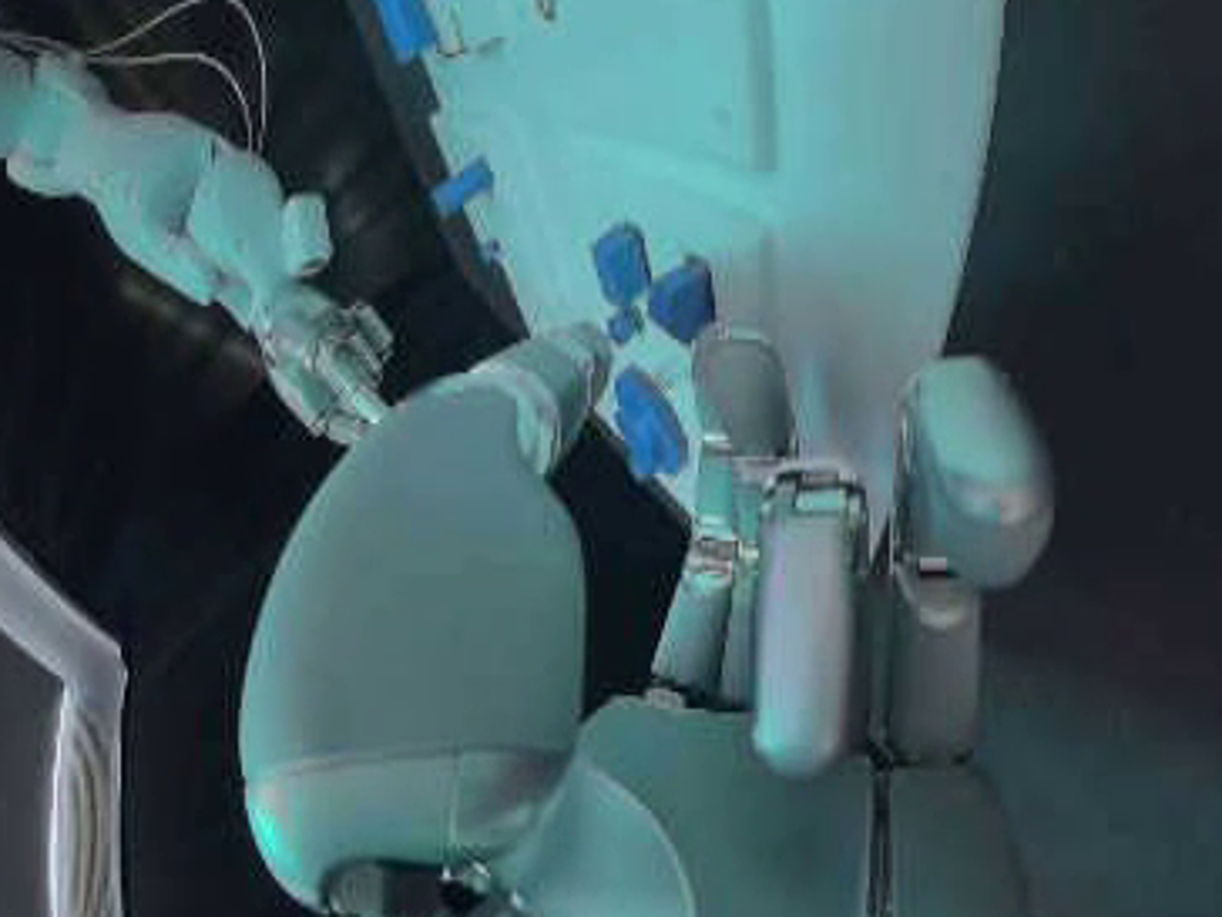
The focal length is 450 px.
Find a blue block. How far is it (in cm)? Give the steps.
Location: (683, 303)
Edges: (660, 324), (710, 275)
Span in pixels = √((710 - 660)² + (324 - 275)²) = 70 px
Actual span ≈ 2.3 cm
Distance from the camera = focal length × actual span / span in pixels = 450 × 2.3 / 70 = 14.8 cm
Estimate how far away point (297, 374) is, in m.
0.325
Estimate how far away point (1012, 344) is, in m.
0.085
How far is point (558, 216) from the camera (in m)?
0.230
